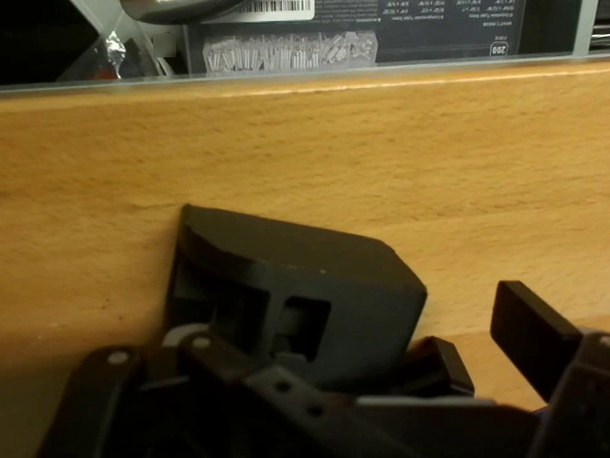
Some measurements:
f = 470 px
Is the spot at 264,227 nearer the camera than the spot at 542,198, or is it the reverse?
spot at 264,227
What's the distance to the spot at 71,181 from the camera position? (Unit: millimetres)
163
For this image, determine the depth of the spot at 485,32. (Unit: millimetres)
298
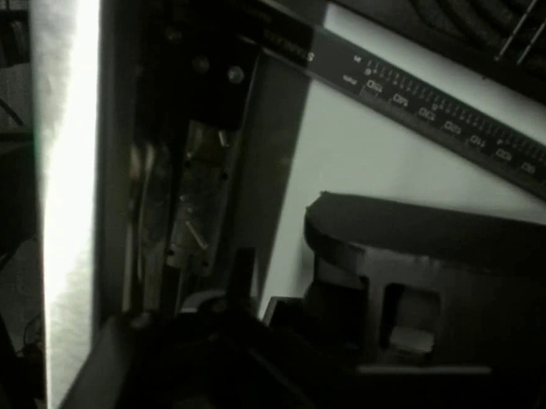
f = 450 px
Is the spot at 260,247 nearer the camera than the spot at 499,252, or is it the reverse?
spot at 499,252
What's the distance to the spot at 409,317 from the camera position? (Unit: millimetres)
138
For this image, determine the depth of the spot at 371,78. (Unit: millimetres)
156
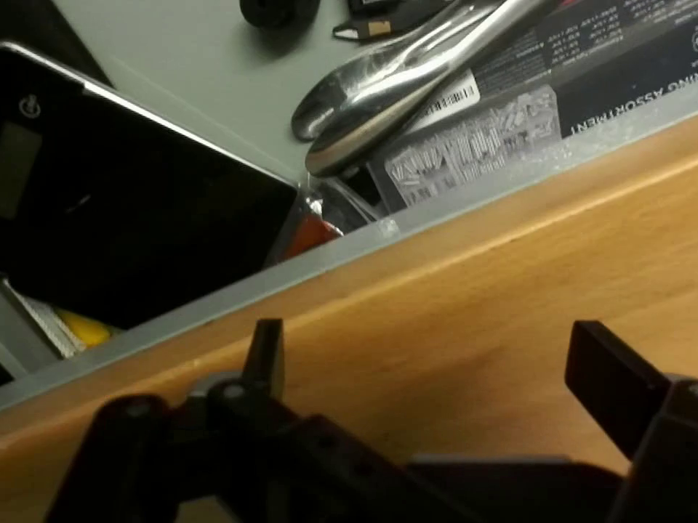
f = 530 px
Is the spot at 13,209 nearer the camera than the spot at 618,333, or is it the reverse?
spot at 618,333
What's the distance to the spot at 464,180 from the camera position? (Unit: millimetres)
333
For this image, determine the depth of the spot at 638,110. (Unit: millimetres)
264
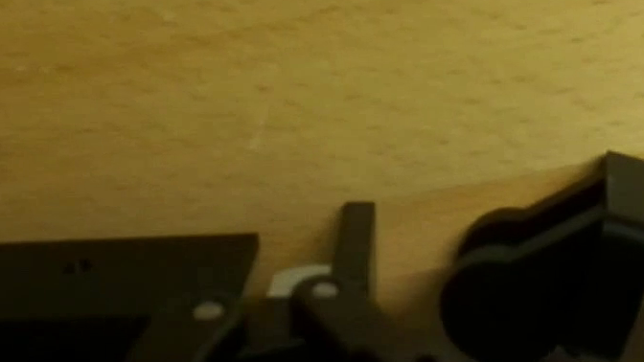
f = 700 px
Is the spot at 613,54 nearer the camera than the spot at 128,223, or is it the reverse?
spot at 613,54
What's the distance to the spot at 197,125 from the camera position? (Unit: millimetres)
159
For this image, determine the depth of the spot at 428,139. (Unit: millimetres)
154
